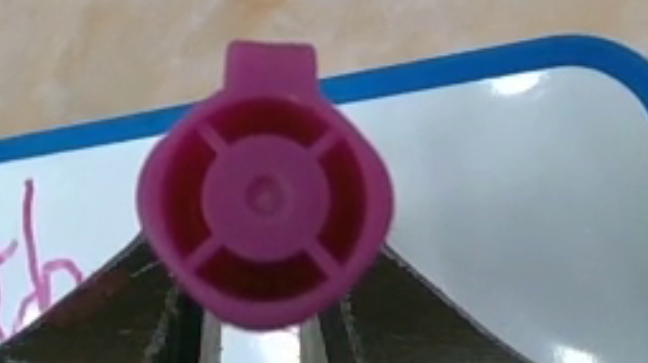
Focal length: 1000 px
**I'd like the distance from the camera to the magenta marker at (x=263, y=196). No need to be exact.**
About 0.07 meters.

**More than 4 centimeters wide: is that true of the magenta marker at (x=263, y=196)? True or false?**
false

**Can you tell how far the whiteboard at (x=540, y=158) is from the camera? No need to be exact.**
About 0.18 meters.

